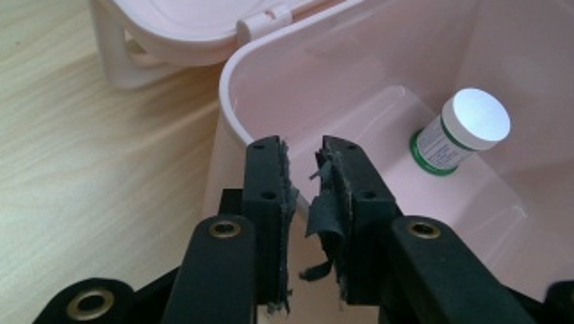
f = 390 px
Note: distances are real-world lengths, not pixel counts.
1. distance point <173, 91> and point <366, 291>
Roughly 8.5 inches.
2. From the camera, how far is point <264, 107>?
Roughly 7.0 inches.
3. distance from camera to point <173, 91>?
Roughly 10.3 inches.
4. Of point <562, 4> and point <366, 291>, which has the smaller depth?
Point <366, 291>.
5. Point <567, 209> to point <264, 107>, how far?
Roughly 8.9 inches.
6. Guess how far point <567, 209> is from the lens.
Roughly 10.5 inches.
